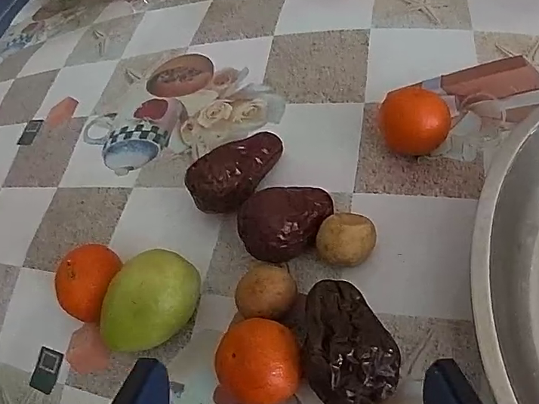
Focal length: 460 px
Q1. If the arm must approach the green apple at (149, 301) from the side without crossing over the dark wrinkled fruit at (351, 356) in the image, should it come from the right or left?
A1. left

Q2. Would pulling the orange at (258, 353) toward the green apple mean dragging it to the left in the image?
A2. yes

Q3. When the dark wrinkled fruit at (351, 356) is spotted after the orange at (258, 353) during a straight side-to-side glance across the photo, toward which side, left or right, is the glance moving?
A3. right

